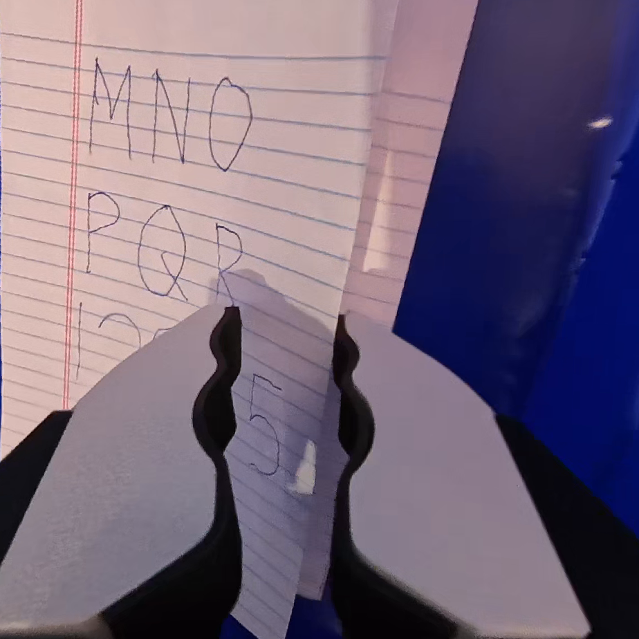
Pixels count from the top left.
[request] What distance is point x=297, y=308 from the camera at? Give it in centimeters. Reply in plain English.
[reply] Approximately 15.0 cm.
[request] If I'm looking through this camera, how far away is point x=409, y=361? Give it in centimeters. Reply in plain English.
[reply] Maybe 10.8 cm.
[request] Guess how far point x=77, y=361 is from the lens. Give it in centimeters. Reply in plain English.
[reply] Maybe 18.1 cm.
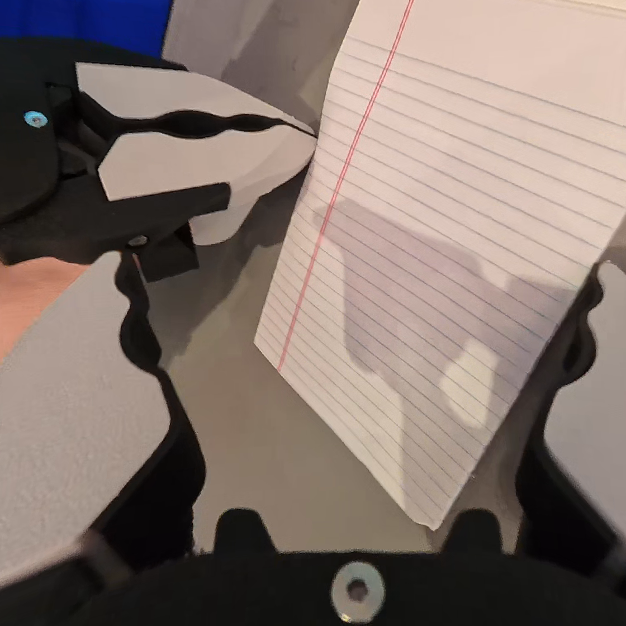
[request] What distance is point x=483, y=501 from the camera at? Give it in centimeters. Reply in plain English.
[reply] Approximately 16.3 cm.
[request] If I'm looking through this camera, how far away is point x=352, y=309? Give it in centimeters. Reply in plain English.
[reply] Maybe 19.8 cm.
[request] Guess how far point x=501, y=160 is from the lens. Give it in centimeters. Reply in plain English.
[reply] Maybe 14.1 cm.
